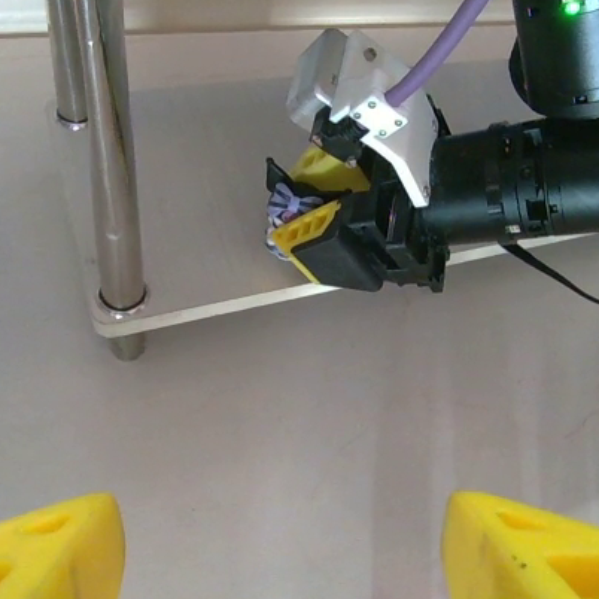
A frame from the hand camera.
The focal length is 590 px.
If a function returns true when its first argument is farther from the camera, does `check(the polished round metal leg at pixel (128, 349), the silver shelf leg at pixel (96, 8))` return true? yes
If the gripper must move toward the polished round metal leg at pixel (128, 349), should it shift right or left in the camera image? left
